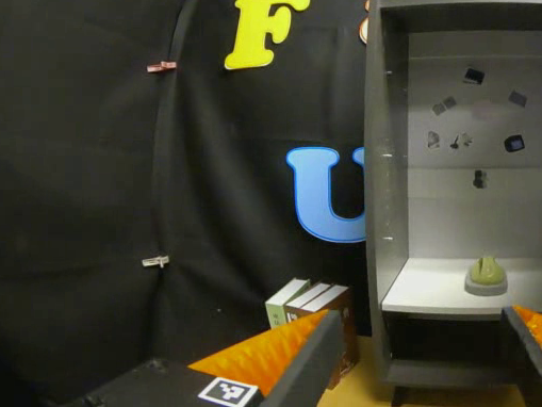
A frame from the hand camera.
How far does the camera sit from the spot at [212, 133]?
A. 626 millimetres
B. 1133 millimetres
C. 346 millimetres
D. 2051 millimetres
B
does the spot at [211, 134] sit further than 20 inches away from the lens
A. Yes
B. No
A
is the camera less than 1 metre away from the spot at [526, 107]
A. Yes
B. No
A
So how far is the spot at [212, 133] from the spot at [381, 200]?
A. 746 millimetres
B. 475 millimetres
A
